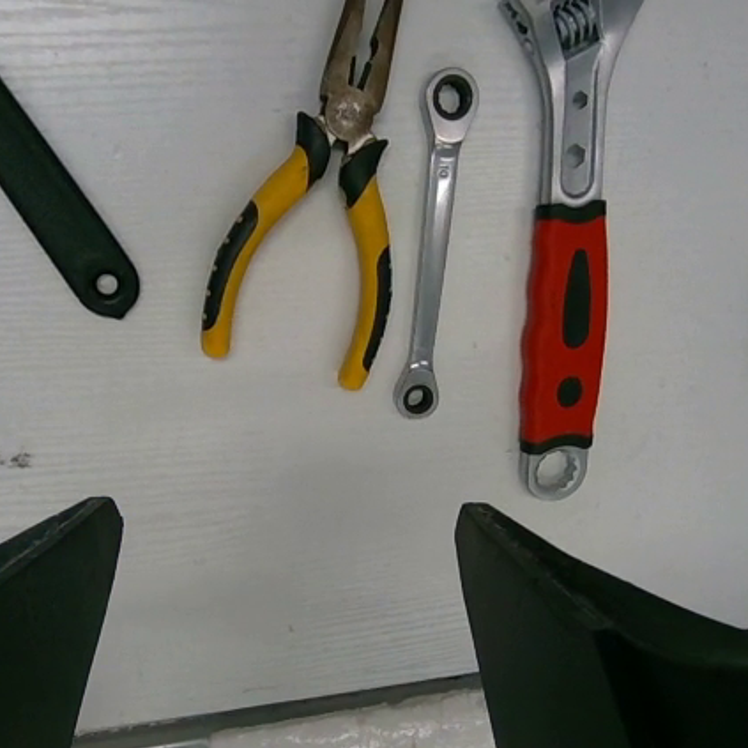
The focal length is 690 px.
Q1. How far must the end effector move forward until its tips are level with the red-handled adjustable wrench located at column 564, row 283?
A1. 14.7 centimetres more.

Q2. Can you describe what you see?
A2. I see several hand tools laid out on a whitish surface, including yellow-and-black pliers, a slim silver wrench, a red-handled adjustable wrench and part of a black object with a hole in its end, with my dark gripper fingers in the foreground.

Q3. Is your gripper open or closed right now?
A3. My gripper is open.

